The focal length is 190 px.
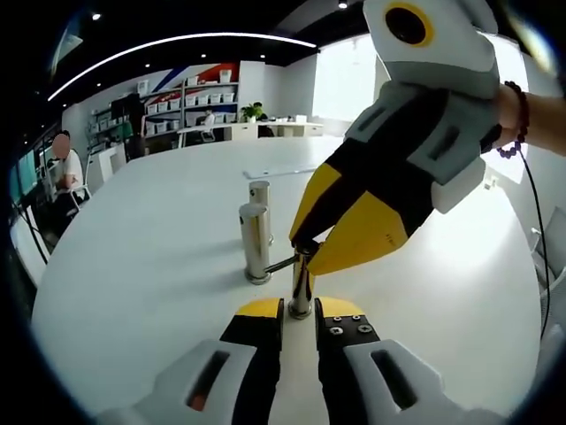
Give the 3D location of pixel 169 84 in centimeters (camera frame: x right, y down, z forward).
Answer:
(-333.2, -346.8, 320.1)

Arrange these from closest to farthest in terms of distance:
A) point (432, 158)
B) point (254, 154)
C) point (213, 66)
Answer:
point (432, 158)
point (254, 154)
point (213, 66)

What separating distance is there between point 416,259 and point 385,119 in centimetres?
16.5

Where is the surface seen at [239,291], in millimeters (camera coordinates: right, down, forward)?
(-45, 62, 138)

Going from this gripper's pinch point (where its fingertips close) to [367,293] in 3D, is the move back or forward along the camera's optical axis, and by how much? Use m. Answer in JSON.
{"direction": "forward", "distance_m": 0.027}

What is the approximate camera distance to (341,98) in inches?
120.41

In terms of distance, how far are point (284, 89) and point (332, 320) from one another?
5835 millimetres

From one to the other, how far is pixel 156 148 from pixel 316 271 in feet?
17.485

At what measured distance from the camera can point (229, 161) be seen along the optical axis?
482 millimetres

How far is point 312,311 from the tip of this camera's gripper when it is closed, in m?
0.020

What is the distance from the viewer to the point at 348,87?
111.02 inches

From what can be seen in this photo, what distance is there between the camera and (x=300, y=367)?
0.291 ft

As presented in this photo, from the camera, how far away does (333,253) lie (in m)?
0.081

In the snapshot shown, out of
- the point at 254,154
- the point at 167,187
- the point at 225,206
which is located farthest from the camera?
the point at 254,154

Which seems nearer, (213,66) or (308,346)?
(308,346)

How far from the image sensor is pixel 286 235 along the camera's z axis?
0.691 feet

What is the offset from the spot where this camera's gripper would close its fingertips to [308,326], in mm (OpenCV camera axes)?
(6, 20, 1)

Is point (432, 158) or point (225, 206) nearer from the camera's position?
point (432, 158)

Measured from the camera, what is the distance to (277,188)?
1.076 ft

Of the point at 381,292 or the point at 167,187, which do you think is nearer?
the point at 381,292

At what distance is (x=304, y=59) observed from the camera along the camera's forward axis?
3552mm

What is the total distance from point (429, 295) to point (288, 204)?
220 mm

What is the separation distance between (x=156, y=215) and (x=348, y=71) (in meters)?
3.883

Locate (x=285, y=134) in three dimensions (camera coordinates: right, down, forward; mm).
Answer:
(-182, -1542, 3333)

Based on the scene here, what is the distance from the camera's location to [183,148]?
2.362 feet

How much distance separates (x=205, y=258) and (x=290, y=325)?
0.105 m

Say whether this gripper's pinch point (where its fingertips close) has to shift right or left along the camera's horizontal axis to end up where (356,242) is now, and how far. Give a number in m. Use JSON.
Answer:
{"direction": "right", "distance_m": 0.023}
